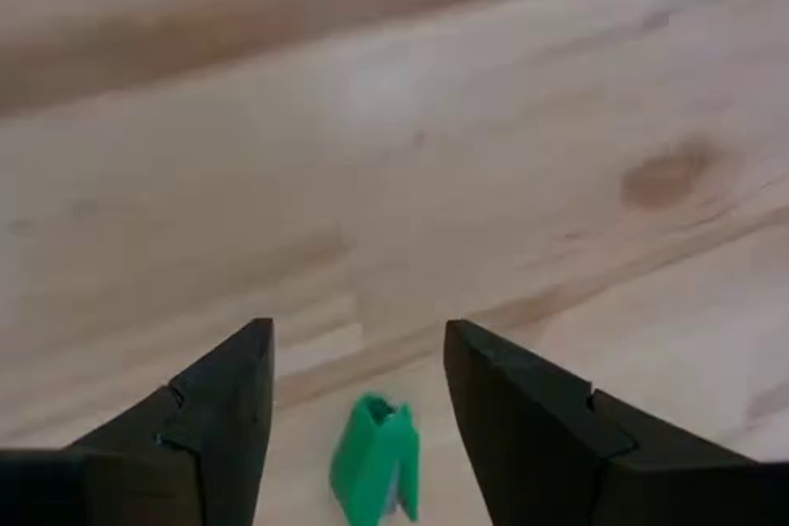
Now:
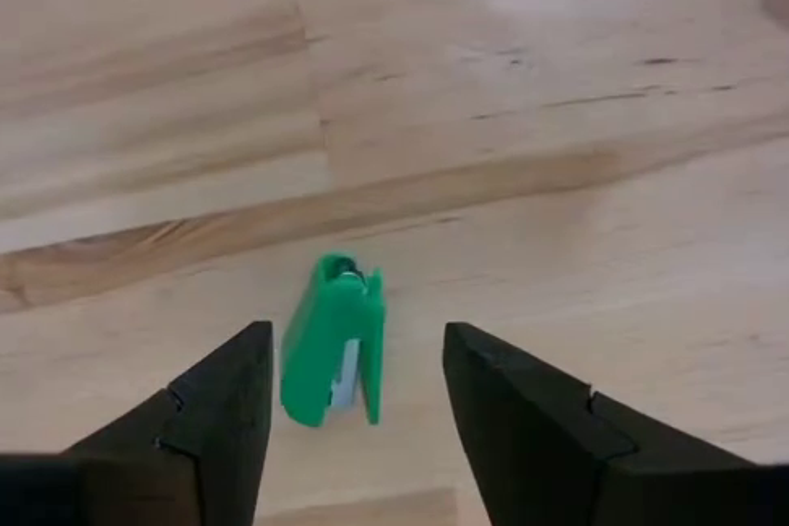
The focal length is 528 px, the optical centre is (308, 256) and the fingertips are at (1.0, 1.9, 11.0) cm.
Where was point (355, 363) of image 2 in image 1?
[397, 477]
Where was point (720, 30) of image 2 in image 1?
[601, 215]
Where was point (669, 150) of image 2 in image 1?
[584, 288]
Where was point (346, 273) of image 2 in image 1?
[388, 414]
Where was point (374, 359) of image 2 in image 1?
[412, 472]
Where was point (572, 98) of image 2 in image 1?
[520, 266]
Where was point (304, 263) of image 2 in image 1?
[347, 404]
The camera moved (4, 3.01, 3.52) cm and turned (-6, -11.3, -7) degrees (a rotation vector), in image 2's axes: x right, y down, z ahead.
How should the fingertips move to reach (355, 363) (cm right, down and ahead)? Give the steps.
Match in image 1: (397, 477)
Lens distortion: small
Without the rotation = (397, 477) rotated by (6, 11.3, 7) degrees = (478, 439)
Disparity in x = 478 - 355 = 123 px
Pixels from centre = 478 - 308 = 170 px
Depth = (focal length * move right - pixels from centre * move ahead) / disparity = (528 * 4 - 170 * 3.52) / 123 = (2112 - 598.4) / 123 = 1513.6 / 123 = 12.3 cm
Right of the camera = (x - centre x) * depth / focal length = (355 - 308) * 12.3 / 528 = 1.1 cm
Down from the camera = (y - centre y) * depth / focal length = (363 - 256) * 12.3 / 528 = 2.5 cm
Offset = (right, down, depth) - fingertips = (1.1, 2.5, 12.3) - (1.0, 1.9, 11.0) = (0.1, 0.6, 1.3) cm
If I closed now, would that point be between the fingertips? maybe
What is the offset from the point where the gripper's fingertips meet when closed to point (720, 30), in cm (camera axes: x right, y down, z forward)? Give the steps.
Match in image 1: (601, 215)
Lens distortion: small
Without the rotation = (601, 215) rotated by (6, 11.3, 7) degrees = (768, 197)
Disparity in y = 197 - 30 = 167 px
Pixels from centre = 197 - 256 = -59 px
Depth = (focal length * move down - pixels from centre * move ahead) / disparity = (528 * 3.01 - (-59) * 3.52) / 167 = (1589.28 - (-207.68)) / 167 = 1796.96 / 167 = 10.8 cm
Right of the camera = (x - centre x) * depth / focal length = (720 - 308) * 10.8 / 528 = 8.4 cm
Down from the camera = (y - centre y) * depth / focal length = (30 - 256) * 10.8 / 528 = -4.6 cm
Offset = (right, down, depth) - fingertips = (8.4, -4.6, 10.8) - (1.0, 1.9, 11.0) = (7.4, -6.5, -0.2) cm
If I closed now, would that point be between the fingertips? no
